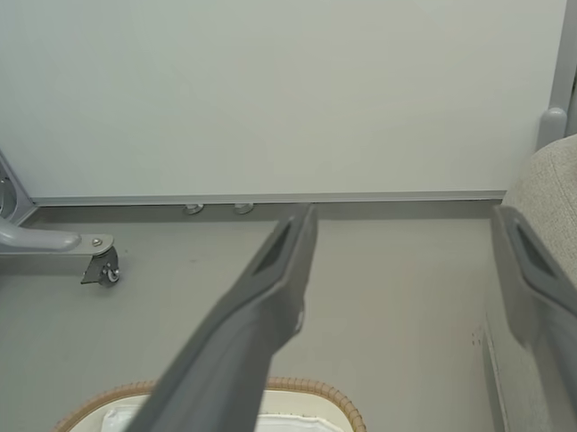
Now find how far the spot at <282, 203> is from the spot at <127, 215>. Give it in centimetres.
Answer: 35.4 centimetres
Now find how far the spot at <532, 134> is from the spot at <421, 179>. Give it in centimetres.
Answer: 20.1 centimetres
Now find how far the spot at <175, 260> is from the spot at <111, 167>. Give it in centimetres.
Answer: 20.7 centimetres
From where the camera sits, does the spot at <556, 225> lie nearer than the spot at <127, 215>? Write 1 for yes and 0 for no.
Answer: 1
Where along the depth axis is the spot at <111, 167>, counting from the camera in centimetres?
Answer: 89.3 centimetres
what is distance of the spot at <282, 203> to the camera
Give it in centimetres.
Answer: 91.4 centimetres
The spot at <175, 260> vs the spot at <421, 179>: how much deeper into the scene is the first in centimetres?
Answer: 14.0 centimetres
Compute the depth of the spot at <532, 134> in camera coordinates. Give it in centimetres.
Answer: 64.4 centimetres
